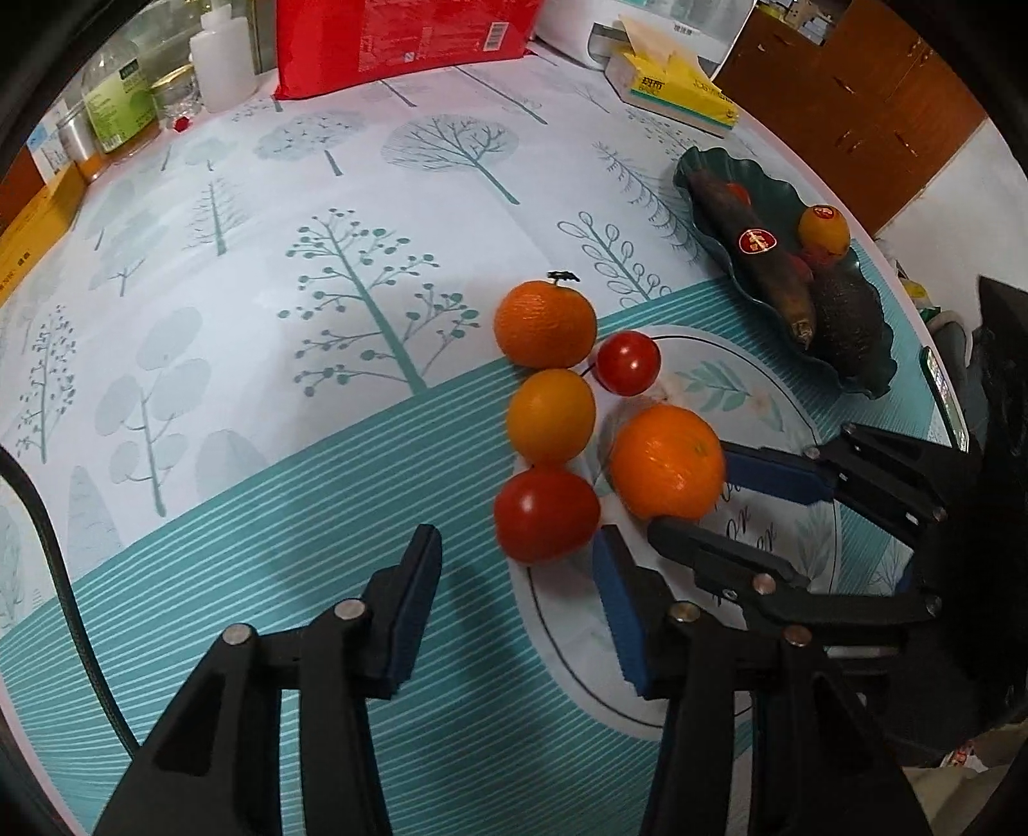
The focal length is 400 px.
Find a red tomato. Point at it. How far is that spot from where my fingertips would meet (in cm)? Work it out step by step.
Where the fingertips would meet: pixel (511, 539), depth: about 13.1 cm
Red tomato: pixel (547, 509), depth: about 12.1 cm
Forward = object depth - fingertip depth = 12.1 - 13.1 = -1.0 cm
Right of the fingertips: about 1.1 cm
Down from the fingertips: about -1.2 cm
Distance = sqrt(forward^2 + right^2 + down^2) = sqrt((-1.0)^2 + 1.1^2 + (-1.2)^2) = 1.9 cm
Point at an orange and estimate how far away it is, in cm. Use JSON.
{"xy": [665, 456], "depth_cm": 12.5}
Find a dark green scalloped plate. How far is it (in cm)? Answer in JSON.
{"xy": [779, 207], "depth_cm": 25.7}
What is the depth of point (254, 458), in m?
0.13
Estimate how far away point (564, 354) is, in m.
0.14
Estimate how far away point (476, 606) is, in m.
0.13
